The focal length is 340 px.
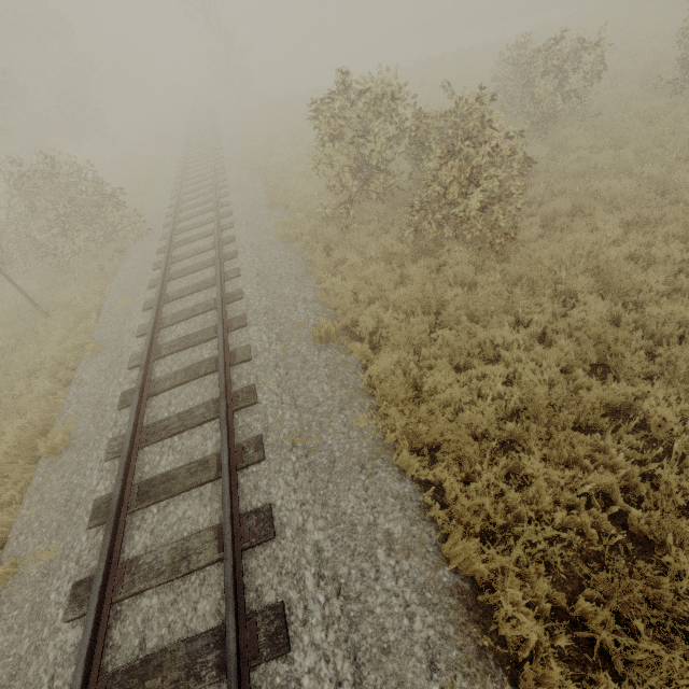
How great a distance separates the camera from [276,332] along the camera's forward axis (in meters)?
6.84

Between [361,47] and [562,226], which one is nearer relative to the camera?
[562,226]

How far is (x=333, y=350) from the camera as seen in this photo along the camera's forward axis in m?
6.23

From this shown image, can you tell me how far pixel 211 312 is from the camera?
7641 millimetres

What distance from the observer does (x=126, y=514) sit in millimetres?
4582

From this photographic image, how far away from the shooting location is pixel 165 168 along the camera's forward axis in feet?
62.2

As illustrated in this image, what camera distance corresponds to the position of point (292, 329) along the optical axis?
268 inches

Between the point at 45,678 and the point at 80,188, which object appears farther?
the point at 80,188

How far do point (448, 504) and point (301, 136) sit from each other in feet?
59.2

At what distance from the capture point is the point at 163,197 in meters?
15.2

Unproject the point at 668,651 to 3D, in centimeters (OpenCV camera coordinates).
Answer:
(290, 276, 309)

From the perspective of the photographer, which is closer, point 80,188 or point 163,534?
point 163,534

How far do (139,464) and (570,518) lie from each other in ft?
19.0

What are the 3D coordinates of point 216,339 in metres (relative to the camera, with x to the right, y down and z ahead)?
(-2.56, -0.10, 6.90)

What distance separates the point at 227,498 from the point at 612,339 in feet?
18.6

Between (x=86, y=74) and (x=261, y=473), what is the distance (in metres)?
32.7

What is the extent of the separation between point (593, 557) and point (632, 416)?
6.71ft

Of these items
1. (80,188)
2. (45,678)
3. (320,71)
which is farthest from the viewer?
(320,71)

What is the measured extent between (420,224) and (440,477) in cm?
585

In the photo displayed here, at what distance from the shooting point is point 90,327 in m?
9.08

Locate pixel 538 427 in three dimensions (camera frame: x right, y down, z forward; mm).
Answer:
(2435, 1045, 4316)

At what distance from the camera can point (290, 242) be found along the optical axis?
962 cm

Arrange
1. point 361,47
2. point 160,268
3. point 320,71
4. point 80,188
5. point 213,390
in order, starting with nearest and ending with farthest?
point 213,390, point 160,268, point 80,188, point 320,71, point 361,47
